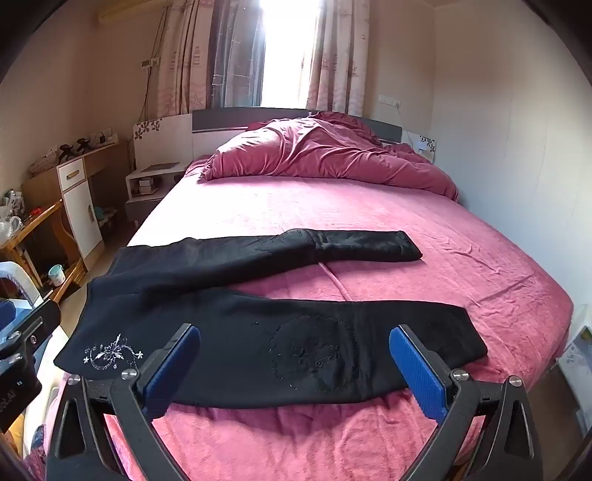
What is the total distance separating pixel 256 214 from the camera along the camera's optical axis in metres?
0.673

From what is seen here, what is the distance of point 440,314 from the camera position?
0.360 meters

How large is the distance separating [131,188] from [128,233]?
346 millimetres

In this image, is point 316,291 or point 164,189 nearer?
point 316,291

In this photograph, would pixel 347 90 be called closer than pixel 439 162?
Yes

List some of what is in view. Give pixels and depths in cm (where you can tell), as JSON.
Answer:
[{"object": "pink plush sheet", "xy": [407, 229]}, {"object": "silver floral embroidery", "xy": [111, 355], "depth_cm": 23.5}, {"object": "crumpled dark-pink velvet duvet", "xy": [326, 155], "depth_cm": 105.0}]

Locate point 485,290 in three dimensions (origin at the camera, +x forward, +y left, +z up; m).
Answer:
(0.443, -0.494, -0.084)

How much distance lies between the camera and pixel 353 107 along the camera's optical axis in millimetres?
1530

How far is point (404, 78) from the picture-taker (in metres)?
1.487

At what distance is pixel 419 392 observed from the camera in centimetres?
7.5

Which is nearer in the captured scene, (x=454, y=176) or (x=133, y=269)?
(x=133, y=269)

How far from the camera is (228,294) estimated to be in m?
0.366

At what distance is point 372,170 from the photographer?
3.525ft

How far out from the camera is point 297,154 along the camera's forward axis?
1034 millimetres

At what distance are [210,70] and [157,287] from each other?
176.3 centimetres

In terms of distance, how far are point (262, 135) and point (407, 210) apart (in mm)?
784

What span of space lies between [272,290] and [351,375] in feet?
0.649

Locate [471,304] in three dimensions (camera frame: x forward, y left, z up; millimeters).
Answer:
(402, -397, -104)
